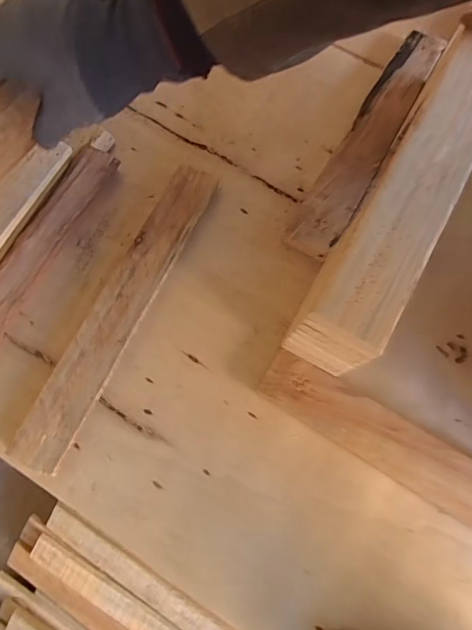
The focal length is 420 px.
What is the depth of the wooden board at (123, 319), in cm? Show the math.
Opposite edges: (203, 171), (25, 468)
Physical size: about 35.1 cm
Size in pixels = sqrt((203 - 25)^2 + (468 - 171)^2) = 346 px
Distance = focal length * physical size / size in pixels = 420 * 35.1 / 346 = 42.6 cm
